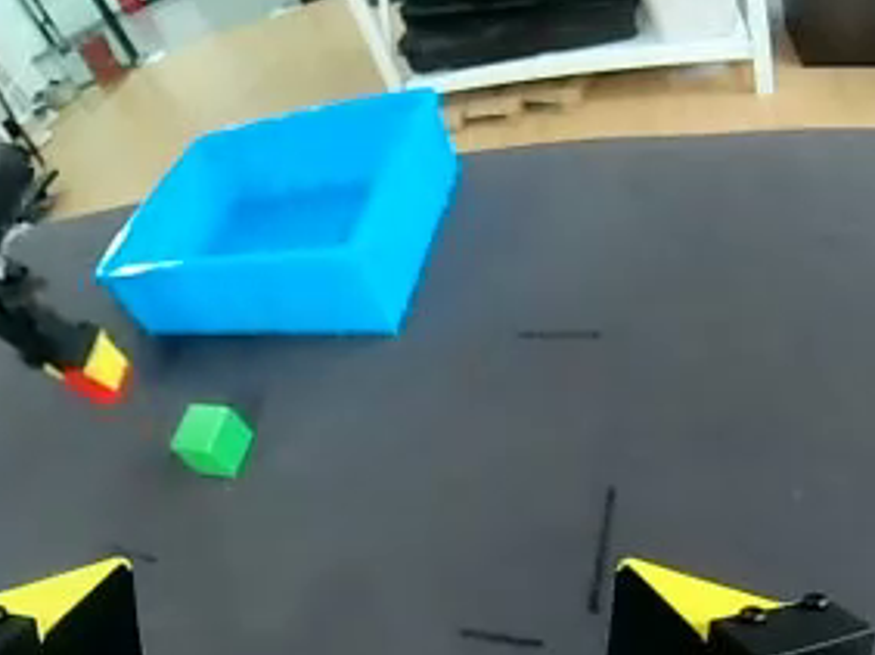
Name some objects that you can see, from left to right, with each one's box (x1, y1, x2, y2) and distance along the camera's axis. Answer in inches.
1. blue plastic bin: [96, 90, 459, 335]; 19.9 in
2. green cube: [171, 404, 254, 478]; 13.9 in
3. white metal shelf: [406, 28, 754, 93]; 63.5 in

